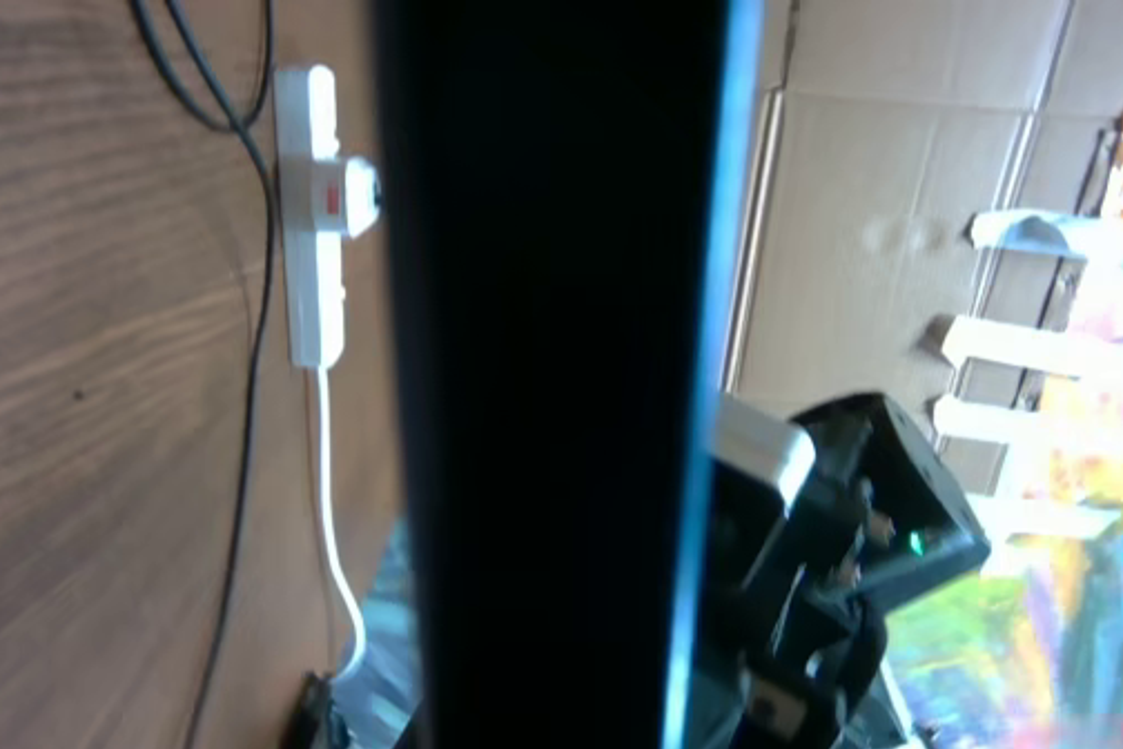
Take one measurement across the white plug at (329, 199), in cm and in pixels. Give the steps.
True size ~ 20.4 cm
Opposite edges: (321, 65), (339, 354)
Size in the image = sqrt((339 - 321)**2 + (354 - 65)**2) = 290 px
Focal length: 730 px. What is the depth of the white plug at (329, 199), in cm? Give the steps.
Depth = focal length * true size / size in the image = 730 * 20.4 / 290 = 51.4 cm
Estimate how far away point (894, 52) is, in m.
0.828
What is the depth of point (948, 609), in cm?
112.8
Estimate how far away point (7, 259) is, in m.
0.244
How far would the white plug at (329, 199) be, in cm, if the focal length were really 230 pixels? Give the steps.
Depth = focal length * true size / size in the image = 230 * 20.4 / 290 = 16.2 cm
